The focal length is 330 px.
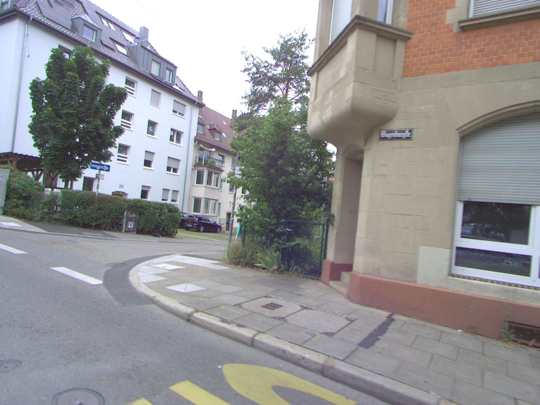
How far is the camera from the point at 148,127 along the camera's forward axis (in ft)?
105

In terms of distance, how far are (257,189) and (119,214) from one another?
363 inches

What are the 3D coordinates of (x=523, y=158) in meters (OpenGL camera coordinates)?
(3.76, 0.63, -4.74)

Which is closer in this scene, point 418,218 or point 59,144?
point 418,218

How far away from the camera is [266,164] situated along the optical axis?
748 centimetres

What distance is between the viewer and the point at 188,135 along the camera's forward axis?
3551 cm

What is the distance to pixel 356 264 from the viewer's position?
235 inches

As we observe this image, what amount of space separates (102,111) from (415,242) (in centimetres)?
1623

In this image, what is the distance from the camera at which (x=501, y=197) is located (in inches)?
192

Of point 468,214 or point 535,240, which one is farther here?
point 468,214

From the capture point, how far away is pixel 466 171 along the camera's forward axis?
16.9 ft

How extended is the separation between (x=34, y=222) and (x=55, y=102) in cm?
503

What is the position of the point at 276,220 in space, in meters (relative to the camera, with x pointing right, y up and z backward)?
(0.19, -0.43, -8.32)

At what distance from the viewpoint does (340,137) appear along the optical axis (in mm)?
6664

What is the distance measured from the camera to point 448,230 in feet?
16.5

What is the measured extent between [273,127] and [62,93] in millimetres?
13241

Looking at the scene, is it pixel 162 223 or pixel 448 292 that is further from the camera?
pixel 162 223

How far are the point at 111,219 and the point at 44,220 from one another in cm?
245

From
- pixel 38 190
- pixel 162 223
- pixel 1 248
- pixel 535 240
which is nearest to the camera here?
pixel 535 240

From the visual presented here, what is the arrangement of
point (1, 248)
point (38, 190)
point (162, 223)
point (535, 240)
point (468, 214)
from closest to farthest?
point (535, 240), point (468, 214), point (1, 248), point (38, 190), point (162, 223)

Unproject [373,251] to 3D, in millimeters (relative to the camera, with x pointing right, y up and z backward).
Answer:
(1788, -817, -5635)

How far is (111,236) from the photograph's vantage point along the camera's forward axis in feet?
46.2

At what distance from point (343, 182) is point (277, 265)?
2464 millimetres
